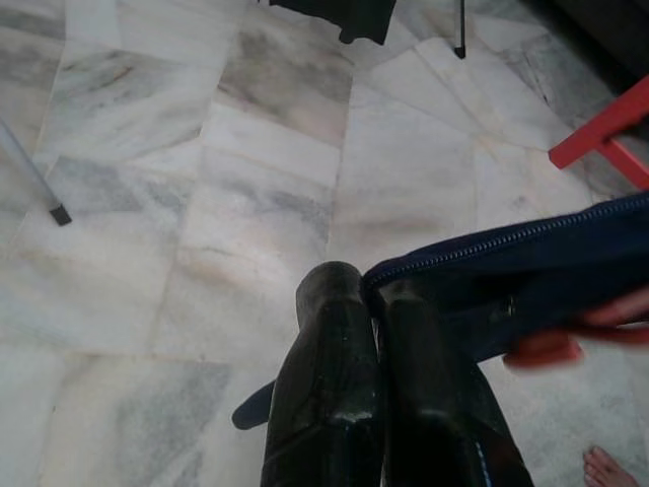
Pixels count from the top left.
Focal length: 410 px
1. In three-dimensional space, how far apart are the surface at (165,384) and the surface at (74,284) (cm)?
22.7 cm
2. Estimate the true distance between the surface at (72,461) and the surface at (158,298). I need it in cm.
25.5 cm
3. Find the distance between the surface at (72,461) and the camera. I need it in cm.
58.1 cm
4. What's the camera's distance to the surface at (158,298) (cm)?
69.9 cm
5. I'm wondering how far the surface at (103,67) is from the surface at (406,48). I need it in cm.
75.0 cm
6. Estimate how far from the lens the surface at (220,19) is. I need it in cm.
102.7 cm
